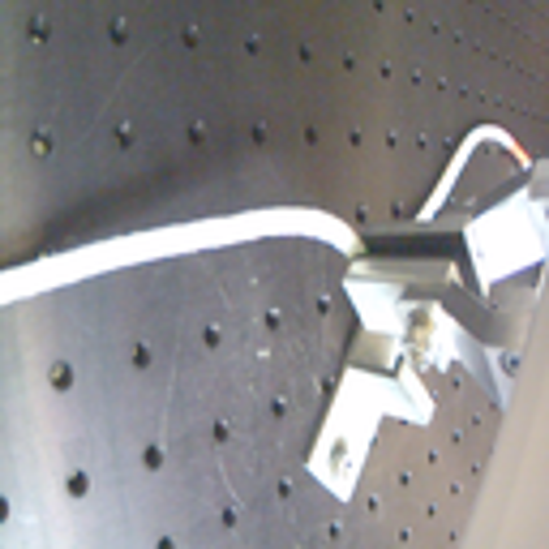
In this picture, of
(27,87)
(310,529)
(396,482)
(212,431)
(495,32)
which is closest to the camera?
(27,87)

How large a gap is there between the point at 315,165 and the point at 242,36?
45 millimetres

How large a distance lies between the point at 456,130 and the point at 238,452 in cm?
17.5

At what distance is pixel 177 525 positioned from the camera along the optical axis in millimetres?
132

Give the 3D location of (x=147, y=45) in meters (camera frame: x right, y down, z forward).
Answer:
(-0.037, -0.052, 0.126)

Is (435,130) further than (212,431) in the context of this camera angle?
Yes

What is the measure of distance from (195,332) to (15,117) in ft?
0.232

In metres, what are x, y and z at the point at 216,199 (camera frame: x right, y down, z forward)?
(-0.017, -0.018, 0.141)

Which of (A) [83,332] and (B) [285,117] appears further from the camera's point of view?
(B) [285,117]

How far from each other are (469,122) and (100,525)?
9.36 inches

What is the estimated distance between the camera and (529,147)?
29.8cm

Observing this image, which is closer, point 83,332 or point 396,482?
point 83,332

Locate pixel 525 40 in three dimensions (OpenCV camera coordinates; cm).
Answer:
(20.1, -13.8, 30.3)

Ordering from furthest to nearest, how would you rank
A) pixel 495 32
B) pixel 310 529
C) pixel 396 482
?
1. pixel 495 32
2. pixel 396 482
3. pixel 310 529

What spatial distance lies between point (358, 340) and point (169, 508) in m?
0.089

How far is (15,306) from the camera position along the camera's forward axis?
0.104 metres

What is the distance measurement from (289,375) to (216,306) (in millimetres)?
36

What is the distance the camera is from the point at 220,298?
5.60 inches

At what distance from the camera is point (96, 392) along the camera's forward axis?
11.8cm

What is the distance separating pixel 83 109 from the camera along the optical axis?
0.115m

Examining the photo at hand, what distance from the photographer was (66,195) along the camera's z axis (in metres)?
0.113

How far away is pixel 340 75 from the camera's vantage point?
0.573 ft

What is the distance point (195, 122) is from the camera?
13.6 centimetres
